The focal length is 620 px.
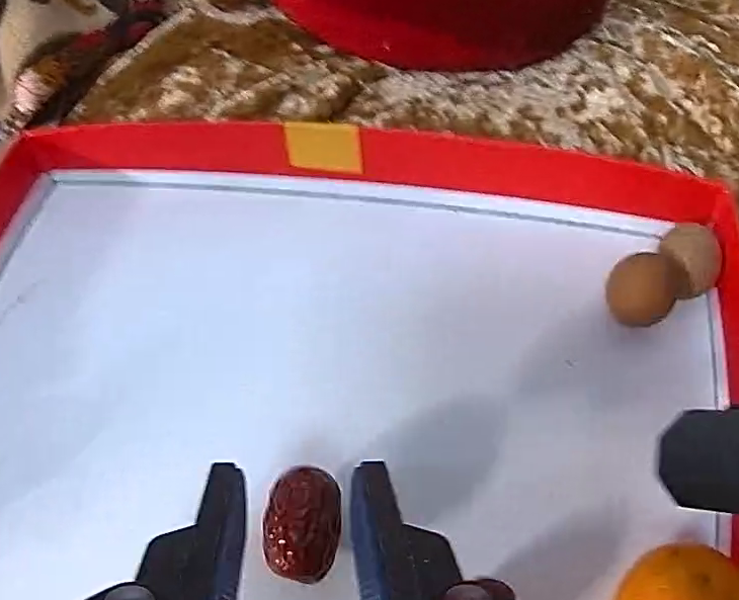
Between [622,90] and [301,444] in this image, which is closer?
[301,444]

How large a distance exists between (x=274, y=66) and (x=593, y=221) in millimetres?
151

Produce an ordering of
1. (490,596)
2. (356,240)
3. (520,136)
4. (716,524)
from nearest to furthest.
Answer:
(490,596)
(716,524)
(356,240)
(520,136)

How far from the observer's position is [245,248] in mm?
205

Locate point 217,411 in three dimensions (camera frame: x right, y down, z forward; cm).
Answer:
(-4.3, 3.2, 17.2)

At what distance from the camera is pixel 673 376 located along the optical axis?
168 mm

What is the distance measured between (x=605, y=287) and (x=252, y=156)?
124 mm

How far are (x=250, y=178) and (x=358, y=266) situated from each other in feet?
0.181

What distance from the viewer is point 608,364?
0.172 metres

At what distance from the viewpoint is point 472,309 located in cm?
18.6

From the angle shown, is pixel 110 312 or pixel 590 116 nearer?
pixel 110 312

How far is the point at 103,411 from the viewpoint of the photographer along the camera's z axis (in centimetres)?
17.4

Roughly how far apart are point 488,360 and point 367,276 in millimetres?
46

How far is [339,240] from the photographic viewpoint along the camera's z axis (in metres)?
0.204

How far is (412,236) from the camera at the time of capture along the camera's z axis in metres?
0.203

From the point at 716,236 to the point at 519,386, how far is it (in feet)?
0.275

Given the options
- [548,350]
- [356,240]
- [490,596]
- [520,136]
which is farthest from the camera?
[520,136]

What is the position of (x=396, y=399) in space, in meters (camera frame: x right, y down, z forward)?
(0.008, 0.027, 0.171)

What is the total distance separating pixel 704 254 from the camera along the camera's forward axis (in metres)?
0.171

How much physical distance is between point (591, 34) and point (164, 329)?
0.222m

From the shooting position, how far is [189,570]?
0.085m

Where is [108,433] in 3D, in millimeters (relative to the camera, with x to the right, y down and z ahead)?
(-76, 39, 170)

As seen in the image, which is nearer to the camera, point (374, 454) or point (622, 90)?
point (374, 454)
